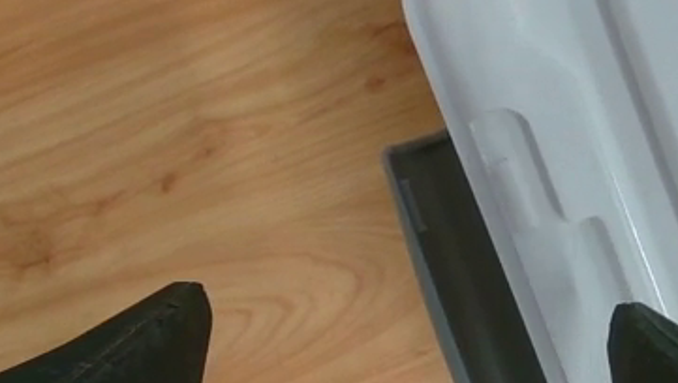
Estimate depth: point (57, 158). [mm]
356
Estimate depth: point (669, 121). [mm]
163
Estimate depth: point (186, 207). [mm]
346
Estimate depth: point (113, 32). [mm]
349
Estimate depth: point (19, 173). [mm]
360
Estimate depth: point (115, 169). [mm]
351
